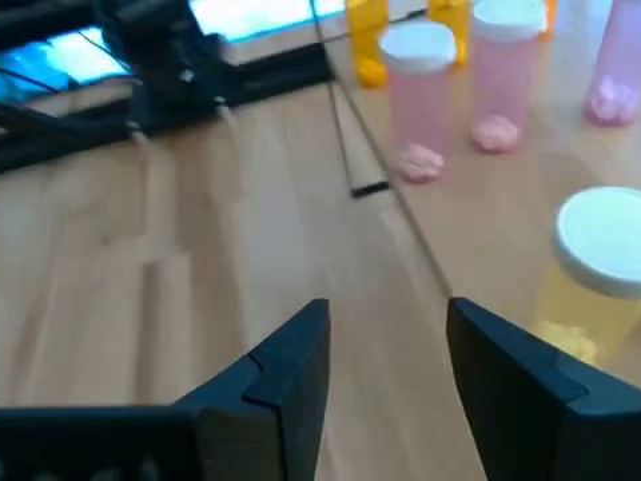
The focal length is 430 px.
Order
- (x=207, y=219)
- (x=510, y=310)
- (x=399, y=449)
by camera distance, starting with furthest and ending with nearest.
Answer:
1. (x=207, y=219)
2. (x=399, y=449)
3. (x=510, y=310)

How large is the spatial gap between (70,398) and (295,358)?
329 mm

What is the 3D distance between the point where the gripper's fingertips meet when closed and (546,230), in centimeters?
9.2

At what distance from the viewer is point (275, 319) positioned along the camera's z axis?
0.340m

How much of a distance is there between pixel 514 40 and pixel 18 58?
35.56 inches

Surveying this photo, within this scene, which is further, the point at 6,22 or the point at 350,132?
the point at 6,22

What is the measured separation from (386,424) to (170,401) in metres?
0.154

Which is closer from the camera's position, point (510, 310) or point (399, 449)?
point (510, 310)

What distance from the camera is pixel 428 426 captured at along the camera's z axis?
266 mm

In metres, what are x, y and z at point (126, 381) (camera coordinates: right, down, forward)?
(-0.143, 0.104, 0.331)

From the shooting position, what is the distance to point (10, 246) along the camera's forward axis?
1.516ft

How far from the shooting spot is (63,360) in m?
0.355

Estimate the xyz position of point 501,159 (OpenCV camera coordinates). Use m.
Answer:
(0.083, -0.037, 0.193)

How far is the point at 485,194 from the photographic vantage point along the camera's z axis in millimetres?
181

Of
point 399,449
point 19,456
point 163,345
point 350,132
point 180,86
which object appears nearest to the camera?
point 19,456

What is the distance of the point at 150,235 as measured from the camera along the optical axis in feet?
1.414

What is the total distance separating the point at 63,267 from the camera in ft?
1.396

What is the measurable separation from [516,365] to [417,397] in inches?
9.02

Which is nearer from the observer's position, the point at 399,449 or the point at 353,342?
the point at 399,449

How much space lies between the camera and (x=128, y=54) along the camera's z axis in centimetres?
48.6

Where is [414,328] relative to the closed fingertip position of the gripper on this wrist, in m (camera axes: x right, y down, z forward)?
(0.050, 0.045, 0.203)

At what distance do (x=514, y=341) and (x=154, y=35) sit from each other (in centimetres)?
50.9

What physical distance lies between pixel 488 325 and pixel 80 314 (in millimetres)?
383

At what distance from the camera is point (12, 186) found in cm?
53.4

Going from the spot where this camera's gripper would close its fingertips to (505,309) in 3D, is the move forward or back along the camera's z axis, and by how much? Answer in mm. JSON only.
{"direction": "forward", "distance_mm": 38}

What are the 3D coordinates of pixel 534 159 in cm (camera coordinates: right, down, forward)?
(9.7, -3.7, 18.9)

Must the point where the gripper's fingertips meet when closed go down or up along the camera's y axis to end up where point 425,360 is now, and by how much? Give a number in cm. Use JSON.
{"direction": "down", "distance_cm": 6.4}
